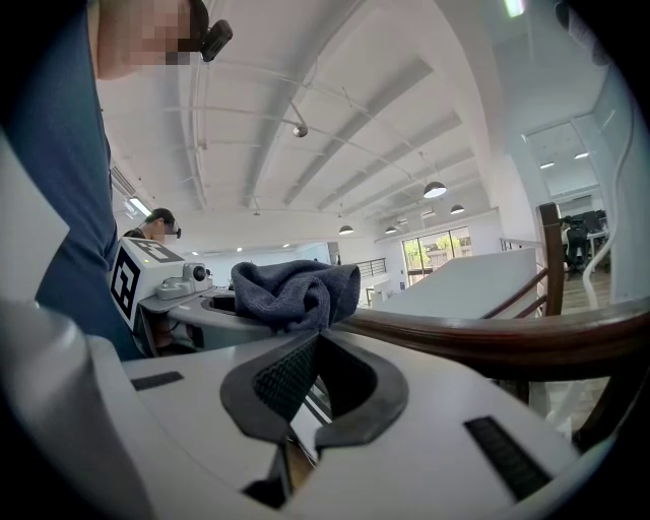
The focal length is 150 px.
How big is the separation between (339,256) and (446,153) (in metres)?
4.674

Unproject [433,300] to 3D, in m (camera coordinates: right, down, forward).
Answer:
(1.069, 0.424, 1.295)

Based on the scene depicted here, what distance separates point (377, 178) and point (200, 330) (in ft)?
15.883

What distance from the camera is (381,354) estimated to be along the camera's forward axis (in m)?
0.070

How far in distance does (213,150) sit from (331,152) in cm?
248.2

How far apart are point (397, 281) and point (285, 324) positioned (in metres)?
6.745

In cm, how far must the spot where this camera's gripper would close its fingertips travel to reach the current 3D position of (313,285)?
3.2

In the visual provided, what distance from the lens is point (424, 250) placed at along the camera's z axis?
5.690 meters

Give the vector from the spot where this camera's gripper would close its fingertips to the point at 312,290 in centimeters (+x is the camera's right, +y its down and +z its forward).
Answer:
(-0.2, -2.8, 0.4)

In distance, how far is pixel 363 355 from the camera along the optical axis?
0.071 metres

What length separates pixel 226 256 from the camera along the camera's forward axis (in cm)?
473.7

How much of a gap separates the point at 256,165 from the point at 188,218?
304.8 centimetres

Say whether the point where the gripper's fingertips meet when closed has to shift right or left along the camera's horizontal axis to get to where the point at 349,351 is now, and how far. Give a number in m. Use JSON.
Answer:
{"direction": "right", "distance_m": 0.021}

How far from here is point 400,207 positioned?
5386mm

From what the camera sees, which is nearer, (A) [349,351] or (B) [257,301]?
(A) [349,351]

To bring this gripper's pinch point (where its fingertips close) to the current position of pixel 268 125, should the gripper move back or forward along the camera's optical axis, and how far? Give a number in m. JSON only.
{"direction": "forward", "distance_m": 2.045}

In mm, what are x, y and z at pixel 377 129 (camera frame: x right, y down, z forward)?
(1076, -2576, 2491)

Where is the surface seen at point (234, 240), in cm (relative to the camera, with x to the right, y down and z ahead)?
(-290.8, -54.3, 455.8)

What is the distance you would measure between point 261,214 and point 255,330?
5430mm

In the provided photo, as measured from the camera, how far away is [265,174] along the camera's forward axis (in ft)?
10.851

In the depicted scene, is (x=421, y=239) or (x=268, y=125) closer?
(x=268, y=125)

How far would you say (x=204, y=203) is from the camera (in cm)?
358.6

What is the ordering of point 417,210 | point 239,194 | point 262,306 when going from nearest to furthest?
point 262,306 → point 239,194 → point 417,210

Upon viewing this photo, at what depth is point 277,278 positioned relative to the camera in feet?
0.413

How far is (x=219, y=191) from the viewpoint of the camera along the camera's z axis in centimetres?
359.5

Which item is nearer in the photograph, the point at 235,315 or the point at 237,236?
the point at 235,315

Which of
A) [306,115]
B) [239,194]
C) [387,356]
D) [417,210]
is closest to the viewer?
[387,356]
